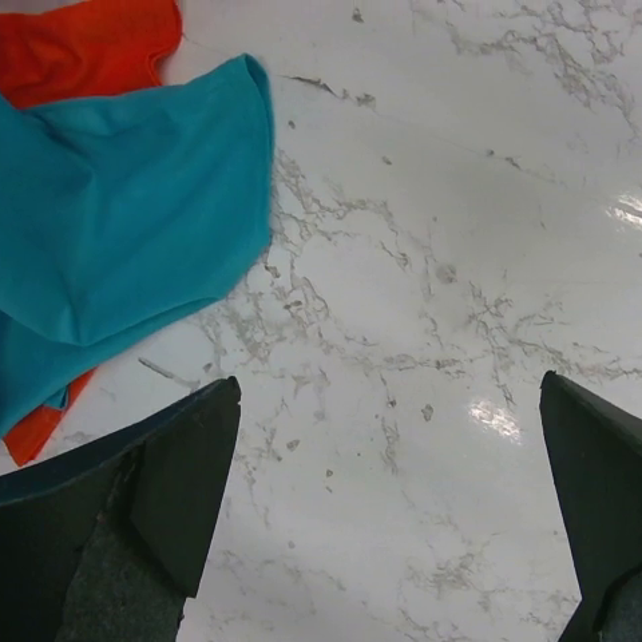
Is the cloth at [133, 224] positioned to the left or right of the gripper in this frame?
Left
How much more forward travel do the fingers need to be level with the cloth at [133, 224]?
Roughly 9.3 inches
